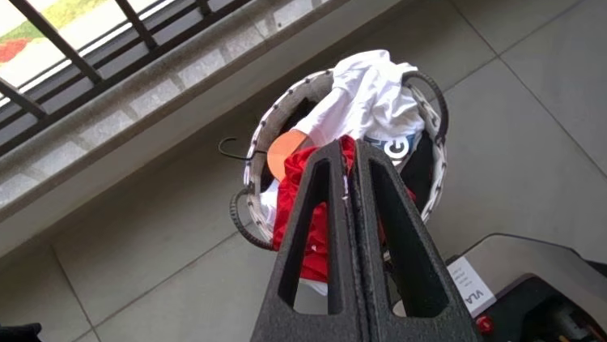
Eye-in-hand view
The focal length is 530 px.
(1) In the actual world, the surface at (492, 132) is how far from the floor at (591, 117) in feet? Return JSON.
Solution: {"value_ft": 0.8}
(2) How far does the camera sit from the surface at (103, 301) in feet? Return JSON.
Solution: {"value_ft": 4.3}
